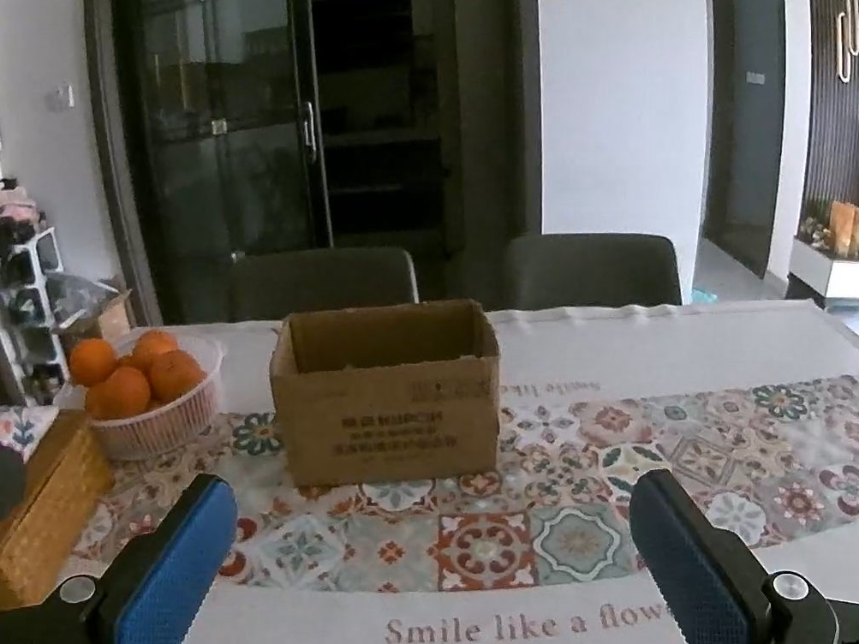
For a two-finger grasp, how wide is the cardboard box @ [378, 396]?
roughly 8.9 inches

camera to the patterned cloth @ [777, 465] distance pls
roughly 21.1 inches

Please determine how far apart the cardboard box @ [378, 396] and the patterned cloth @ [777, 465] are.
roughly 19.3 inches

